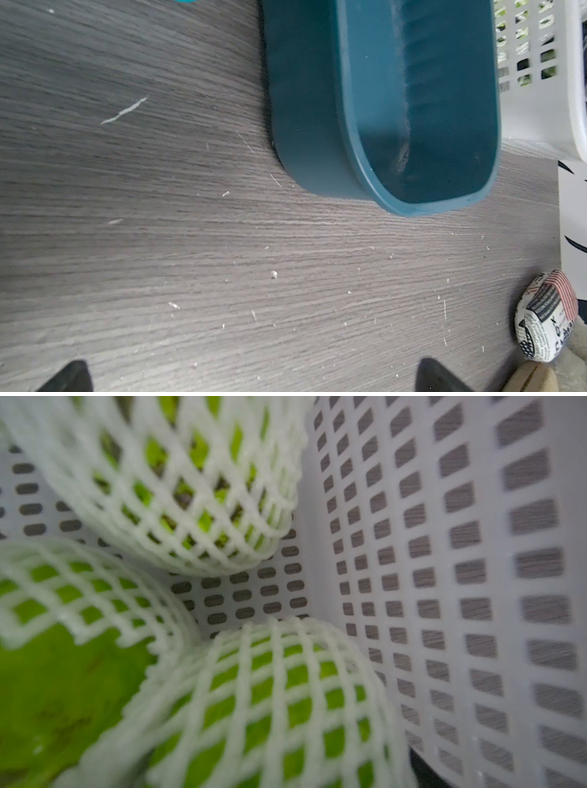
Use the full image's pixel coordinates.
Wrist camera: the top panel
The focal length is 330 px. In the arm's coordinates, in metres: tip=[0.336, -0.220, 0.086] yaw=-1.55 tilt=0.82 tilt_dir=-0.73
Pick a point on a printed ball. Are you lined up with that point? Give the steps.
Printed ball: at (543, 317)
Going straight down, the gripper lands at: (155, 323)
Gap right in the picture ≈ 0.442 m
Gap up in the picture ≈ -0.058 m
Picture right, in the arm's axes = (cos(yaw), sin(yaw)) = (cos(-1.55), sin(-1.55)) = (0.021, -1.000)
Picture up, in the arm's axes = (-sin(yaw), cos(yaw)) = (1.000, 0.021)
Move = gap right × picture right + gap up × picture up = 0.442 × (0.021, -1.000) + (-0.058) × (1.000, 0.021) = (-0.049, -0.443) m
Goal = tip + move = (0.336, -0.220) + (-0.049, -0.443) = (0.287, -0.663) m
Distance to move = √((-0.049)² + (-0.443)²) = 0.446 m
Lined up (within 0.02 m)? 0.446 ≥ 0.02, so no
